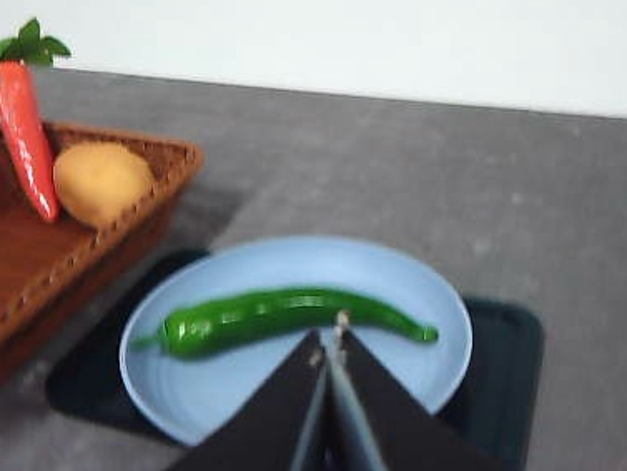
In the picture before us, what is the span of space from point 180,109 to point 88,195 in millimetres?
293

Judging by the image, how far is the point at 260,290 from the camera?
0.460 meters

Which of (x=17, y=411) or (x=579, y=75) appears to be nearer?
(x=17, y=411)

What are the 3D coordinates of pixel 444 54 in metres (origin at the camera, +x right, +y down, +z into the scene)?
(0.134, -0.185, 0.753)

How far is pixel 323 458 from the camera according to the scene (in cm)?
11.7

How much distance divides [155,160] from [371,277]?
0.195 m

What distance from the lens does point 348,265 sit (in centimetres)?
49.9

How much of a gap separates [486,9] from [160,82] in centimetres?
38.1

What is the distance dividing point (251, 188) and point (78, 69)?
15.46 inches

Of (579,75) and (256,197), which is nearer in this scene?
(256,197)

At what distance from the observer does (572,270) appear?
518 mm

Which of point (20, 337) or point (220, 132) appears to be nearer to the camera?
point (20, 337)

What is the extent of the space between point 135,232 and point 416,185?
0.243 meters

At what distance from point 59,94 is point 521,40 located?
509 mm

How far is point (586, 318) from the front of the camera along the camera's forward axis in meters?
0.474

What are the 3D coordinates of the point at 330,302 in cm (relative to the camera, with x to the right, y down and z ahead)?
(1.0, 4.0, 45.6)

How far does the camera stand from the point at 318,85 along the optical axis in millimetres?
819

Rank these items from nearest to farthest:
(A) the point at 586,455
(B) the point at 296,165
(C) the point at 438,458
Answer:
(C) the point at 438,458
(A) the point at 586,455
(B) the point at 296,165

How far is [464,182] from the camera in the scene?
63.4 cm

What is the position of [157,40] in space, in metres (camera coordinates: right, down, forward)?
(-0.179, -0.223, 0.854)

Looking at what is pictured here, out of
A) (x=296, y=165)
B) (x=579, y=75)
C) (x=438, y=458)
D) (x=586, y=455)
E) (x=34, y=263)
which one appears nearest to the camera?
(x=438, y=458)

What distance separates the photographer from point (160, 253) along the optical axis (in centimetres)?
56.1

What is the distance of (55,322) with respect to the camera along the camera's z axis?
18.64 inches
